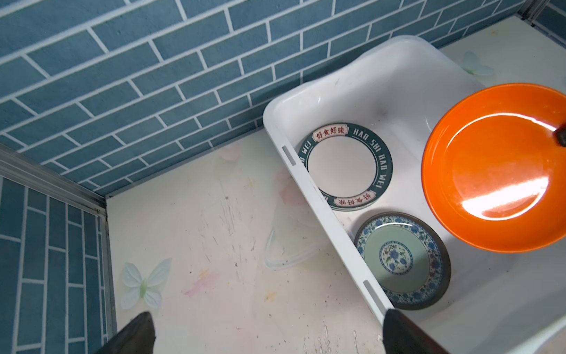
Depth reading at the spot at pixel (124, 213)? Round it.
~51 cm
Which is nearer to the camera, would you say: the spot at pixel (145, 264) or the spot at pixel (178, 56)?
the spot at pixel (178, 56)
Let me know the depth of the spot at pixel (345, 155). Round it.
~49 cm
